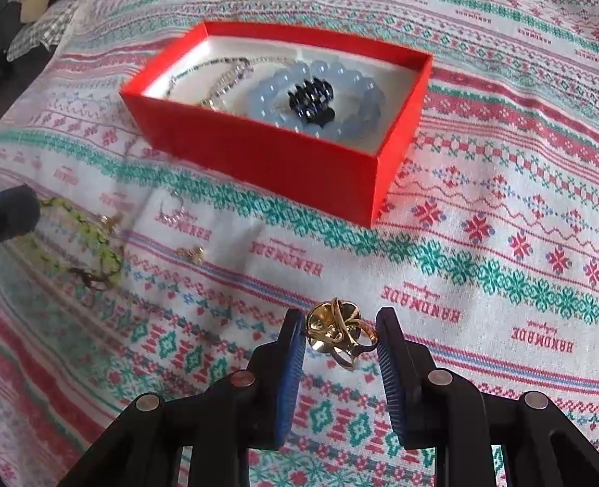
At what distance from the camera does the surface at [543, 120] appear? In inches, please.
6.8 in
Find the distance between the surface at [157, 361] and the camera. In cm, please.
15.3 cm
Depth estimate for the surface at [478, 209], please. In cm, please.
15.7 cm
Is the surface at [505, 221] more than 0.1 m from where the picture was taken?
Yes
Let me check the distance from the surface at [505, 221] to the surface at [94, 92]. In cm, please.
36.5 cm
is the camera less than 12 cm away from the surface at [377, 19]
No
